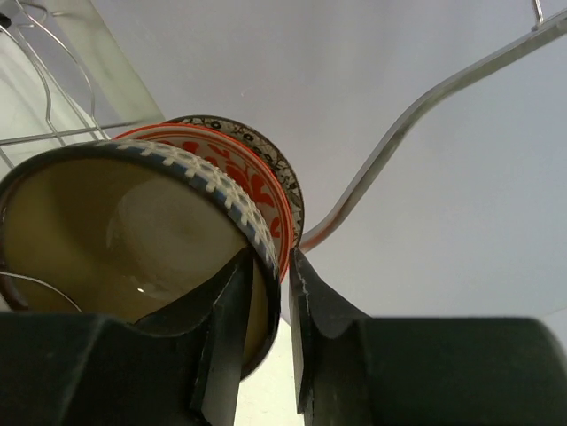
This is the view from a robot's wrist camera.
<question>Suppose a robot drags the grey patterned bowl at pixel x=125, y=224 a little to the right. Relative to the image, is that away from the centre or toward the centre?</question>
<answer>Toward the centre</answer>
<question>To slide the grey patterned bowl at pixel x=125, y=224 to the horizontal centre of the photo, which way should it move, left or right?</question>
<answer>Right</answer>
